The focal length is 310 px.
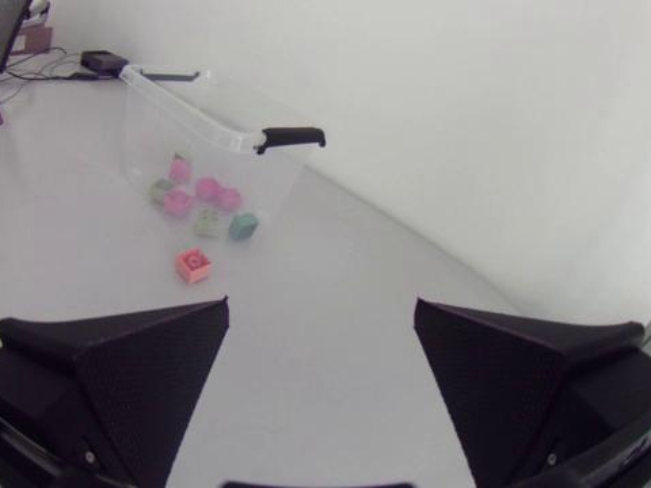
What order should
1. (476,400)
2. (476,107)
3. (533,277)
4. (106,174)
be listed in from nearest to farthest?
(476,400) → (106,174) → (476,107) → (533,277)

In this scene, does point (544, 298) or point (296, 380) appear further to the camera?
point (544, 298)

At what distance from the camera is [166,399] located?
6.1 cm

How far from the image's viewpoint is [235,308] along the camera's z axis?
1.089ft

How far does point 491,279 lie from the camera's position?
664 mm

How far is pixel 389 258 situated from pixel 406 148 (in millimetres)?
253

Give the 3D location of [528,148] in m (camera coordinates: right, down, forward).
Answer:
(0.421, -0.193, 0.517)

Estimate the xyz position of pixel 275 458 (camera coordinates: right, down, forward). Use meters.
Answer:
(-0.042, 0.186, 0.217)

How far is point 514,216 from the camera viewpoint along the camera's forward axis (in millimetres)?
586

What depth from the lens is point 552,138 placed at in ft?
1.59

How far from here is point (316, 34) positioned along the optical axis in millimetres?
594

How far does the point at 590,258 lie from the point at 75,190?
1.02m

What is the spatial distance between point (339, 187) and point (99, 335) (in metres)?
0.69

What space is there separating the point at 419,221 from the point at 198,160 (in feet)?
1.73

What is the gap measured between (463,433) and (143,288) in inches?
12.89

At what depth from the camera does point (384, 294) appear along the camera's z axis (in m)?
0.46

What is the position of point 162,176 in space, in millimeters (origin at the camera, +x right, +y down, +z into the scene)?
(-208, -83, 347)

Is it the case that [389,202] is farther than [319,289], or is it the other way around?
[389,202]

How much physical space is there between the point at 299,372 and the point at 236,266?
0.16m

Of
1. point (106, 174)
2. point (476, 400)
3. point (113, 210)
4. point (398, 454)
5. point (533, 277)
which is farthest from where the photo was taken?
point (533, 277)

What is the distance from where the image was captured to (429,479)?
0.24 m

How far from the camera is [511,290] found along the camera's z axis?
2.138 feet

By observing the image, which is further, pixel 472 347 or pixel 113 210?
pixel 113 210
